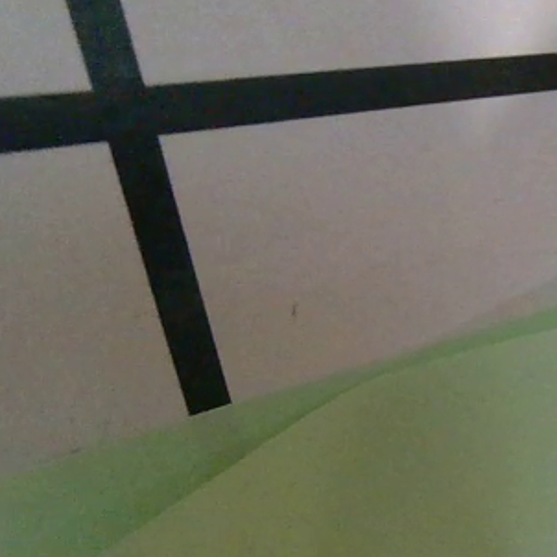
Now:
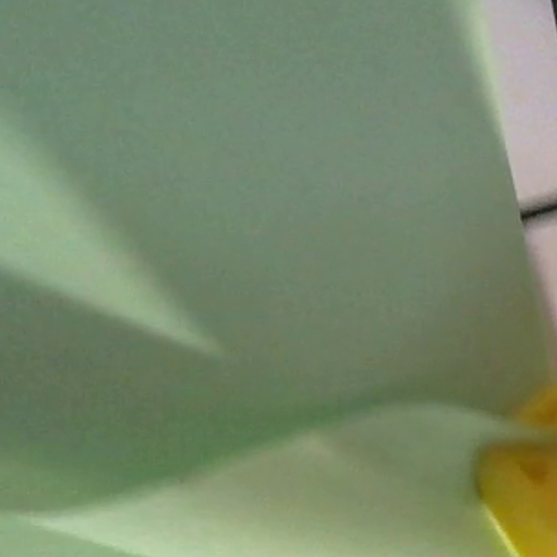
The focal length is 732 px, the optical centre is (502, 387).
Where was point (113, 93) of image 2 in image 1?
out of view
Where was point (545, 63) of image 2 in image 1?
out of view
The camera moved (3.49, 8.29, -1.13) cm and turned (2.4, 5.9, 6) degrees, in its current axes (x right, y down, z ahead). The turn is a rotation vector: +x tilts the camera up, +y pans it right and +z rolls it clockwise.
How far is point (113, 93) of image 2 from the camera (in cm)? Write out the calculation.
In image 1: out of view, so can't triangulate
Depth ~ 9.5 cm
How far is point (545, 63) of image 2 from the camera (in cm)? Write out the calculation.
In image 1: out of view, so can't triangulate
Depth ~ 14.5 cm
